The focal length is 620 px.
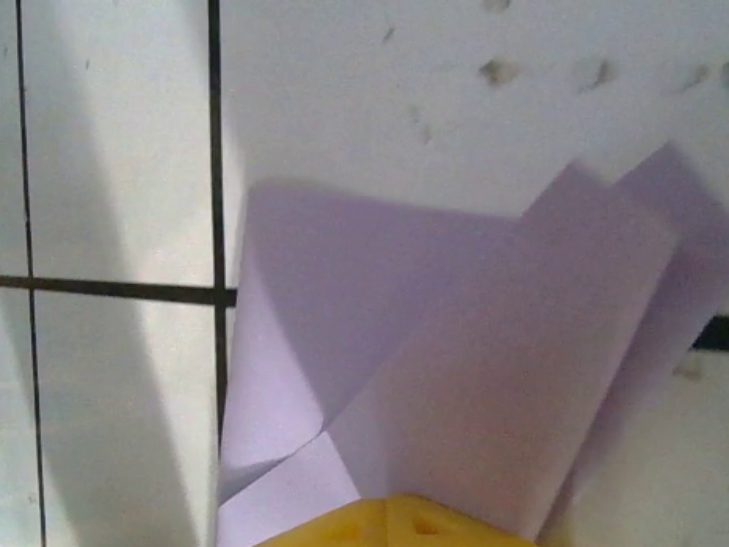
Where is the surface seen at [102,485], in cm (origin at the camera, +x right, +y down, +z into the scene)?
(-7.0, 5.7, 16.3)

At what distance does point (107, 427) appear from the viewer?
0.523ft

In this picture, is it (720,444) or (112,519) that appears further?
(112,519)

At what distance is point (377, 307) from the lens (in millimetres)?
96

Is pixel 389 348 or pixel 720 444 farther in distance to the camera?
pixel 389 348

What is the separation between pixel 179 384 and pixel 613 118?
0.338ft

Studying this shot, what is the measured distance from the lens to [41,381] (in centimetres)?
18.8

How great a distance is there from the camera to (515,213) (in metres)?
0.080

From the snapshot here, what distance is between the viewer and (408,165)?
0.091 metres

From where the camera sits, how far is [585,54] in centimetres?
7.3

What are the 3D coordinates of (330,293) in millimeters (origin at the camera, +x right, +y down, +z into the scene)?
(-6, 3, 103)

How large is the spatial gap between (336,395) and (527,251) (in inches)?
1.65

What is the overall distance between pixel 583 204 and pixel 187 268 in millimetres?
86

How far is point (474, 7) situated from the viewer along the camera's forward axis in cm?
8.3

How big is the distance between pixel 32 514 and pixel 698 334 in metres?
0.209

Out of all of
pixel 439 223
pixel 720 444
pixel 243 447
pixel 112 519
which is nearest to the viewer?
pixel 720 444

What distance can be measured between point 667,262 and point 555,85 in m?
0.025

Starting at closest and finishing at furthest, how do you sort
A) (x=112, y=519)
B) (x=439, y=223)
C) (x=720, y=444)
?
1. (x=720, y=444)
2. (x=439, y=223)
3. (x=112, y=519)

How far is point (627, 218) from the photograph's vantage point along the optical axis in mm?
70

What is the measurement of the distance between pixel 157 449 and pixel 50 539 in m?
0.080

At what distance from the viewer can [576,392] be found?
7.4cm

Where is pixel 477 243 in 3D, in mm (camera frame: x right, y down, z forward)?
(15, -4, 84)
